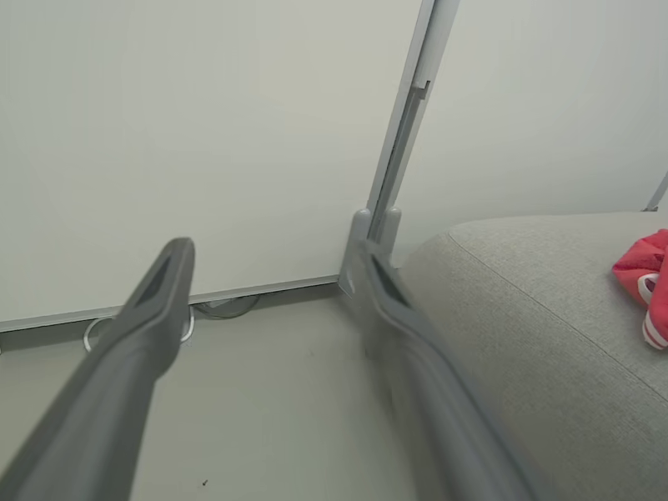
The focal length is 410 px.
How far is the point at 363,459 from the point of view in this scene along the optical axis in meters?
0.634

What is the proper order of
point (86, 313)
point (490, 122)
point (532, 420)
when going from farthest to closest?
point (490, 122) > point (86, 313) > point (532, 420)

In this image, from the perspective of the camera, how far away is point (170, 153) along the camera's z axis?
1.909ft

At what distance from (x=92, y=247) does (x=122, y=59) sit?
288mm

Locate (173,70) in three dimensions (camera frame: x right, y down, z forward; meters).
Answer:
(-0.219, -0.248, 0.522)

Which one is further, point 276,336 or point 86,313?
point 276,336

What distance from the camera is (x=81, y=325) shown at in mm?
718

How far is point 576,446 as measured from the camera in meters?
0.409

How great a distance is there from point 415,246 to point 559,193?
47.2 centimetres

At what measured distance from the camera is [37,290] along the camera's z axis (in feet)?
1.925

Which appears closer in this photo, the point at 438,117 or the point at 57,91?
the point at 57,91

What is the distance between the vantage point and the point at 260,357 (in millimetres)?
760

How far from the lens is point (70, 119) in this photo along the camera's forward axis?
48.8 centimetres

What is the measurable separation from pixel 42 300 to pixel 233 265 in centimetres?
31.7

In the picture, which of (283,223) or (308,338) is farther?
(308,338)

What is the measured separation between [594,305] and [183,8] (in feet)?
1.952

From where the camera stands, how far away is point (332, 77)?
65.0 cm

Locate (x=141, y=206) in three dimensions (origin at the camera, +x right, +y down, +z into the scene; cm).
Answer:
(-29.9, -6.8, 60.1)

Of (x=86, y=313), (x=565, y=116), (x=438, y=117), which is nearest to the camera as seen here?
(x=86, y=313)

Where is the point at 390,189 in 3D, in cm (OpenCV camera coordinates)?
(11.6, -12.7, 85.4)

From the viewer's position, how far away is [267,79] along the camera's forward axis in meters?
0.598

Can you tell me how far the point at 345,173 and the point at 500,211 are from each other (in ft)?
1.637

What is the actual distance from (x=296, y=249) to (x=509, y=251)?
0.398 m
